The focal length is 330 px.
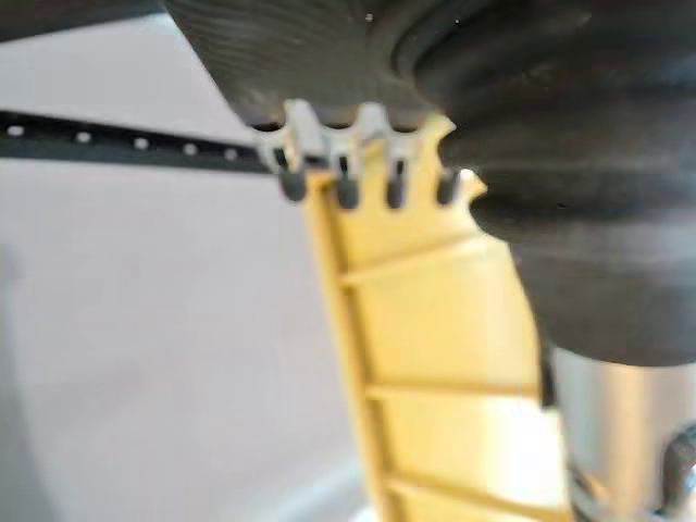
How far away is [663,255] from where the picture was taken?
5.2 centimetres

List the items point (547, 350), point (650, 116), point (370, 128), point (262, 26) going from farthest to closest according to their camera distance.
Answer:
point (370, 128) → point (547, 350) → point (262, 26) → point (650, 116)

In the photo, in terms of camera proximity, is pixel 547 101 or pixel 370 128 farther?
pixel 370 128

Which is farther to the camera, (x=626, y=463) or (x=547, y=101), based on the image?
(x=626, y=463)

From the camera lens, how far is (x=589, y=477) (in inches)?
3.76

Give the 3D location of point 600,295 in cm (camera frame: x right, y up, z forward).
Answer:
(5.4, -0.5, 7.2)

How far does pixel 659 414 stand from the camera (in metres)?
0.081

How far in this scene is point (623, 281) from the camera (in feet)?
0.215

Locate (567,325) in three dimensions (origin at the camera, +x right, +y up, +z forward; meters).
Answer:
(0.053, -0.013, 0.084)

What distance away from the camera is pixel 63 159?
1.186ft

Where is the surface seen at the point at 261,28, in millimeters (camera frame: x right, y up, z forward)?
(-21, 55, 75)

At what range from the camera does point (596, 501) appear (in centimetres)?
9.6

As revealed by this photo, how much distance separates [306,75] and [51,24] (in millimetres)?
140

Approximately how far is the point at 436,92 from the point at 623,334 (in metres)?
0.069

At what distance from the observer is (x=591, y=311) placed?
79 millimetres

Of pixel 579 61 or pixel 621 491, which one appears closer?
pixel 579 61

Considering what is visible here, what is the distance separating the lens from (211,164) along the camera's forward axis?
0.468 metres

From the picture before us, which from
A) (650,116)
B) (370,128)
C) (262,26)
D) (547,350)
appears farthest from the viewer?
(370,128)

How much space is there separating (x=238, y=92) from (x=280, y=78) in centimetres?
1.7

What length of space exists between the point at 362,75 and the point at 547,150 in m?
0.057

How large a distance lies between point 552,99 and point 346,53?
0.167 ft

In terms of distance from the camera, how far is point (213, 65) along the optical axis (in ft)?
0.290

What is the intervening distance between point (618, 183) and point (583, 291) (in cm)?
3.0
